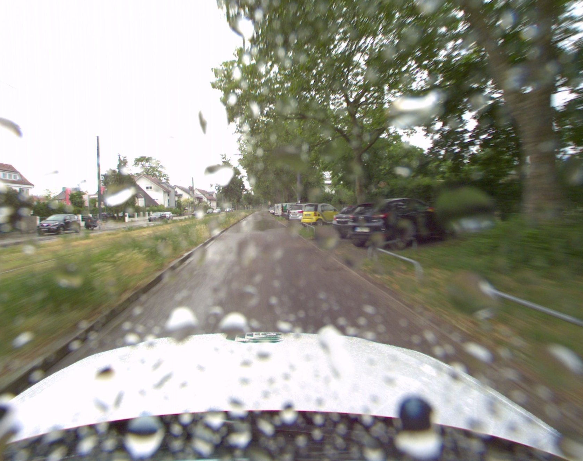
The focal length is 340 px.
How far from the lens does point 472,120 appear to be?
53.1 ft

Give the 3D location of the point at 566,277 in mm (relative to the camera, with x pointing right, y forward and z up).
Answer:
(4532, 6411, -749)

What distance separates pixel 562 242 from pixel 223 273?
656 cm

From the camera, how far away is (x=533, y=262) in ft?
22.6

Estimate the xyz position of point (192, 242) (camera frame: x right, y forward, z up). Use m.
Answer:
(-3.86, 12.72, -0.45)

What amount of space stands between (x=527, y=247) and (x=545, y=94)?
9.42 feet

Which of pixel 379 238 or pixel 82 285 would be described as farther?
pixel 379 238

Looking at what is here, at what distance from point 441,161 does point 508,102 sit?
275 inches

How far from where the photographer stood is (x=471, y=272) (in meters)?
6.14

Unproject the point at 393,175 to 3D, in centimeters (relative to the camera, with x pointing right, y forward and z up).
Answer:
(756, 2685, 420)

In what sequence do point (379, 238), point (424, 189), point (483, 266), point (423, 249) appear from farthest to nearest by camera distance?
point (424, 189) → point (379, 238) → point (423, 249) → point (483, 266)

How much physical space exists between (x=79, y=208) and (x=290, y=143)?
29216mm

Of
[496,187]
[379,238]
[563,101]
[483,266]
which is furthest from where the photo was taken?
[496,187]

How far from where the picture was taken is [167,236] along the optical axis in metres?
12.1

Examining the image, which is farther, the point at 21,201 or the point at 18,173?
the point at 18,173

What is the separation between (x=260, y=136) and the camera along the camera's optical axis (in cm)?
2051

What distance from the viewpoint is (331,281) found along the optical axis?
702 cm

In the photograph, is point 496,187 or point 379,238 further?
point 496,187

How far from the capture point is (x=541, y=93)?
272 inches

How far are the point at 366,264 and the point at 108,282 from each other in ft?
17.9

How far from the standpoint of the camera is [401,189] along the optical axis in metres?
22.1

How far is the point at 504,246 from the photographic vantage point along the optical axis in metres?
7.43

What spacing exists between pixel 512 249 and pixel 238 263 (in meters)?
5.97
